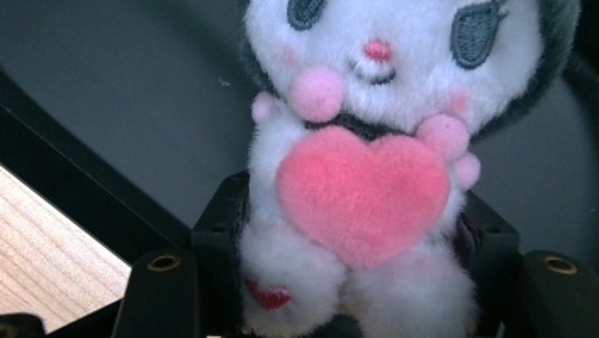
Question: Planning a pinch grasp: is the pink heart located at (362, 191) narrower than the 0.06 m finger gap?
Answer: yep

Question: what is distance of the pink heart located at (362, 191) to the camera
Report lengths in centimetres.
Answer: 6.2 cm

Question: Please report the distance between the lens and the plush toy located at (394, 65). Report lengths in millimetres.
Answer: 59 mm

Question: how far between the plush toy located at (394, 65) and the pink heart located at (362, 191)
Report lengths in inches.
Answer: 0.8 in

